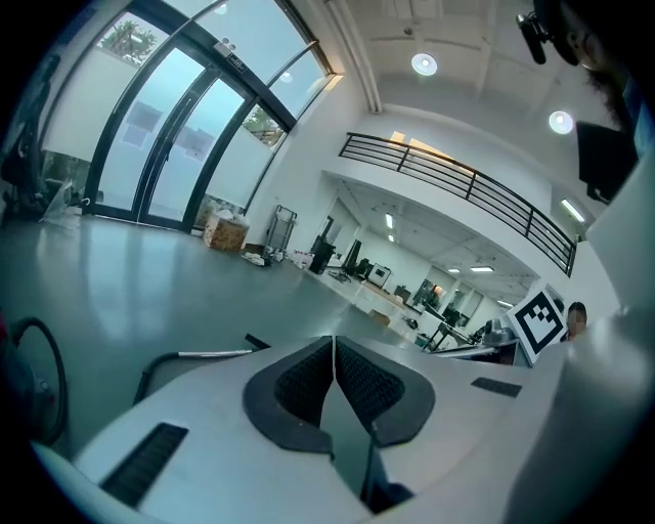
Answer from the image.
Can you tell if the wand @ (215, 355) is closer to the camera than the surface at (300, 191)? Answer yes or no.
Yes.
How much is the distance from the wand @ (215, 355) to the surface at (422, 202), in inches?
Around 135.9 in.
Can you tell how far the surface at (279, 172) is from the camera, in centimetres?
About 262.4 cm from the camera.
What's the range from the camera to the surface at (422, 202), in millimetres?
Around 2517 mm.
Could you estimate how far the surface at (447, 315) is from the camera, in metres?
Roughly 6.436 m from the viewpoint.
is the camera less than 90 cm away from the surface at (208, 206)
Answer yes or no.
No.
